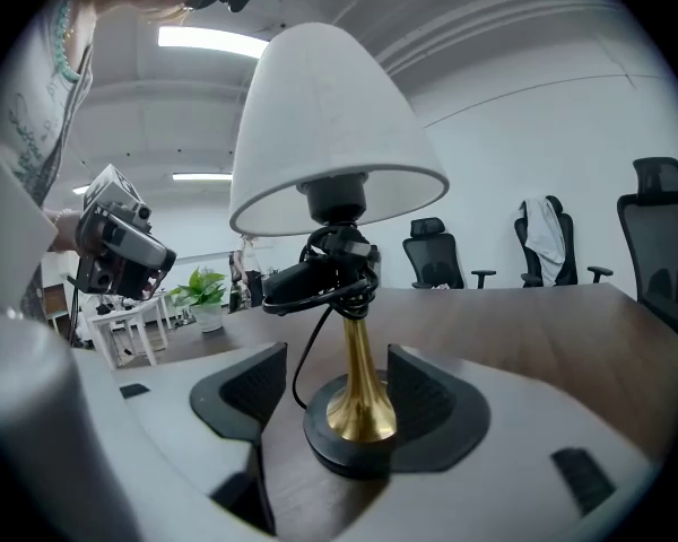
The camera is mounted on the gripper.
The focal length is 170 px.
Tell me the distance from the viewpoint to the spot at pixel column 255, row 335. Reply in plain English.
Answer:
The spot at pixel column 255, row 335 appears at a camera distance of 1.4 feet.
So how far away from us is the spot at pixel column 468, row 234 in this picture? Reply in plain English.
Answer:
The image puts the spot at pixel column 468, row 234 at a depth of 4.4 feet.
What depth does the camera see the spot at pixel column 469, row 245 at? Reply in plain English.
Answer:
Measured from the camera, the spot at pixel column 469, row 245 is 4.4 feet away.
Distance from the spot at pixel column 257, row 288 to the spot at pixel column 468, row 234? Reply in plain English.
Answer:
Between the spot at pixel column 468, row 234 and the spot at pixel column 257, row 288, the distance is 8.3 feet.
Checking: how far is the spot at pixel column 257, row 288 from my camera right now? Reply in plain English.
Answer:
By my estimate, the spot at pixel column 257, row 288 is 7.1 feet from the camera.
